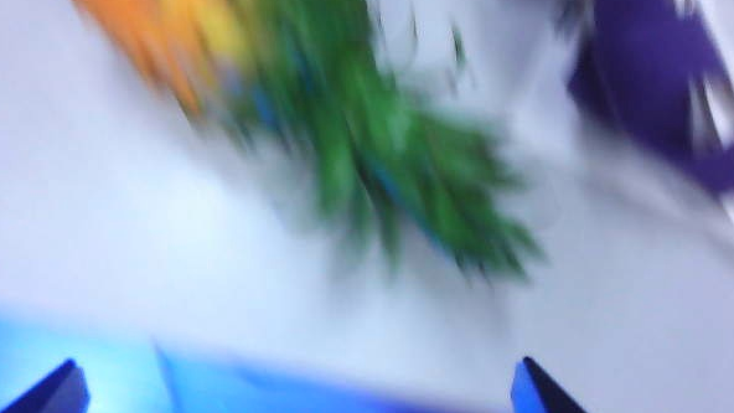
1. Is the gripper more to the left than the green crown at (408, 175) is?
Yep
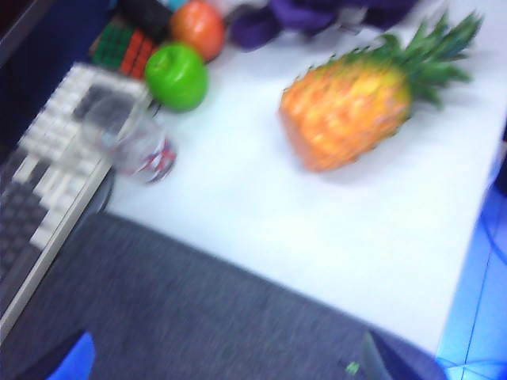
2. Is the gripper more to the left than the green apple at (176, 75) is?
Nope
